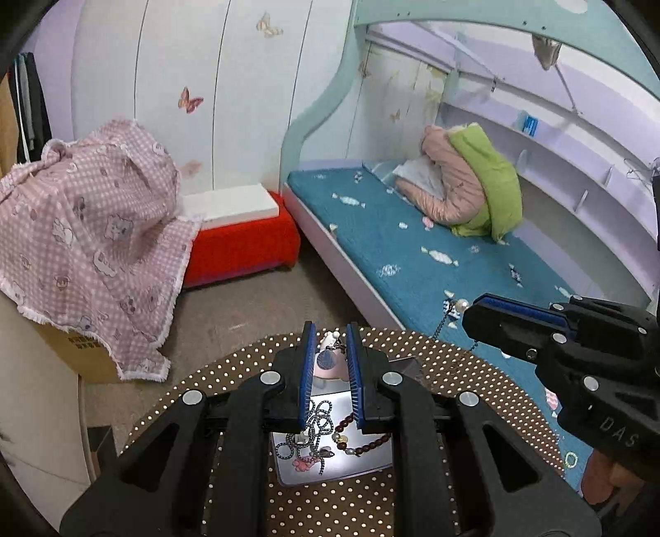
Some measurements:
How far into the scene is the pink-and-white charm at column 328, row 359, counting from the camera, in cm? 11.8 cm
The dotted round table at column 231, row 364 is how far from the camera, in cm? 25.4 cm
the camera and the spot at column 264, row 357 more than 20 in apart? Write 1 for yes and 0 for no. 0
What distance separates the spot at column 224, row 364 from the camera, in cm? 25.1 cm
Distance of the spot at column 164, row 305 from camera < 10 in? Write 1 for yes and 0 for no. 0
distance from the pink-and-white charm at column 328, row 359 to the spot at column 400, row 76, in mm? 1700 mm
